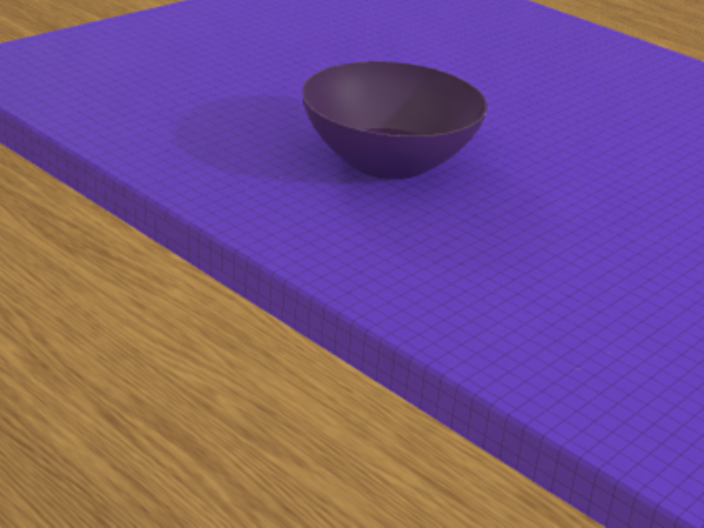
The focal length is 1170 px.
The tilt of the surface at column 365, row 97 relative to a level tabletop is 54°.
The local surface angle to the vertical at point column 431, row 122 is 42°.
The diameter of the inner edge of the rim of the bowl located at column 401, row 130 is 5 in.
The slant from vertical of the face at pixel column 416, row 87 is 27°.
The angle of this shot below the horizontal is 31°.
